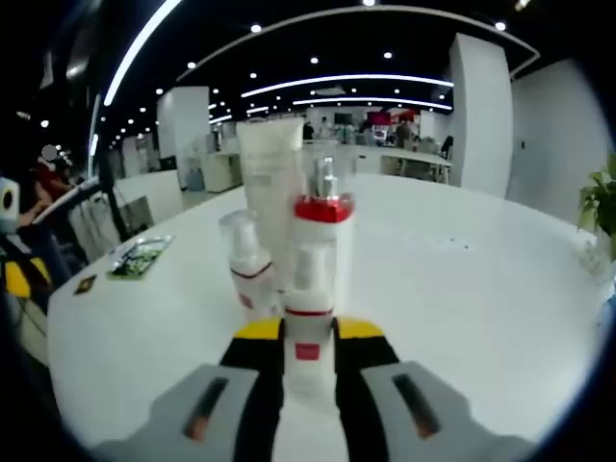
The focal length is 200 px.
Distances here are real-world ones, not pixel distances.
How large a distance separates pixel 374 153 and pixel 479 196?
1.538 metres

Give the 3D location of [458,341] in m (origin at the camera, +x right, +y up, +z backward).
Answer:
(0.163, -0.123, -0.148)

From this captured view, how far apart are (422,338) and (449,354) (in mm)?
40

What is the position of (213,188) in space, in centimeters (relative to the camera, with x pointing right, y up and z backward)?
(-153.5, 64.7, -292.4)

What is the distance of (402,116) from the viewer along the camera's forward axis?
363.2 centimetres

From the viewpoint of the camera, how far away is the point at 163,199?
1.545 meters

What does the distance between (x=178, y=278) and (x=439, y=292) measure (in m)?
0.362

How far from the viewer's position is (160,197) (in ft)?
4.968

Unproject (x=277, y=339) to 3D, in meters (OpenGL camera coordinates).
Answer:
(-0.015, -0.053, -0.085)

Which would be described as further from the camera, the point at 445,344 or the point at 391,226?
the point at 391,226

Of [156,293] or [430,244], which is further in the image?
[430,244]

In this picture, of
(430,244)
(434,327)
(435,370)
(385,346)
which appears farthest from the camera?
(430,244)

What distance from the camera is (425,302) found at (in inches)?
8.04

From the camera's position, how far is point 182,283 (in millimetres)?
235

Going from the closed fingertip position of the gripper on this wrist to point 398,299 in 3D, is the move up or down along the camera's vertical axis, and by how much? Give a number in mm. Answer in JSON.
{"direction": "down", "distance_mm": 30}

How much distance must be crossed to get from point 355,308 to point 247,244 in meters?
0.140

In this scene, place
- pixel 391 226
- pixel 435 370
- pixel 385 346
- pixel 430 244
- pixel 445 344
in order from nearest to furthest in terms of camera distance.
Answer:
1. pixel 385 346
2. pixel 435 370
3. pixel 445 344
4. pixel 430 244
5. pixel 391 226

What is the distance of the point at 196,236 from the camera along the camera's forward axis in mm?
343

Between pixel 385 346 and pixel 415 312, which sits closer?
pixel 385 346

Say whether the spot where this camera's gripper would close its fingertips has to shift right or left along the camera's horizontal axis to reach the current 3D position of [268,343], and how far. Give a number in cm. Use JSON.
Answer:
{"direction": "left", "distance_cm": 3.0}

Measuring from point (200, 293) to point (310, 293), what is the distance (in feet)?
0.628

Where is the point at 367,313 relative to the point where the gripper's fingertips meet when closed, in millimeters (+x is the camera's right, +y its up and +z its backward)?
(52, -38, -74)

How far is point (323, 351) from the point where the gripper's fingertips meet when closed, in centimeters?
2.9

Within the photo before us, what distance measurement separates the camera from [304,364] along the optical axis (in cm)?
11.9

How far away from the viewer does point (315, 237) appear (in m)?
0.149

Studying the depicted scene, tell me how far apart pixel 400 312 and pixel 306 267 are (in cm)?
16.2

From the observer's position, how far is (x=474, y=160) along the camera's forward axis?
1610 mm
